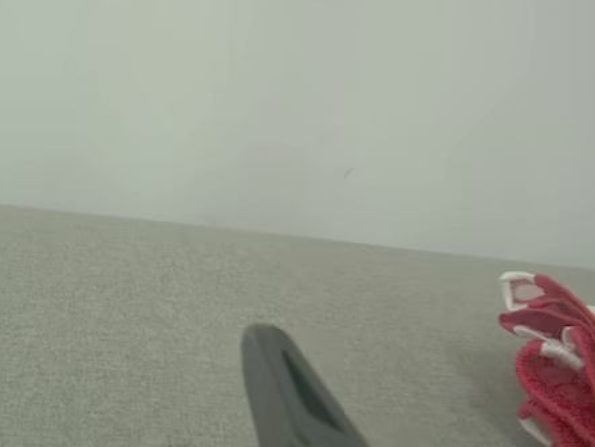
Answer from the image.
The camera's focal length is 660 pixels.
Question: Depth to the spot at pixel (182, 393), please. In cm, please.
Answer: around 27.8 centimeters

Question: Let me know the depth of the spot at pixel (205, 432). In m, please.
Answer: around 0.260 meters

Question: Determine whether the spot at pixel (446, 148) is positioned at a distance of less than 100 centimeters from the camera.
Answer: yes

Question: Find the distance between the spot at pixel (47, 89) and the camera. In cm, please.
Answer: around 58.7 centimeters

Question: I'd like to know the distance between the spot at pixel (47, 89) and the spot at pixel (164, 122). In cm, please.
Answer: around 11.5 centimeters

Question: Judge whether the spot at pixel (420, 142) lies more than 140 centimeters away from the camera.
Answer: no

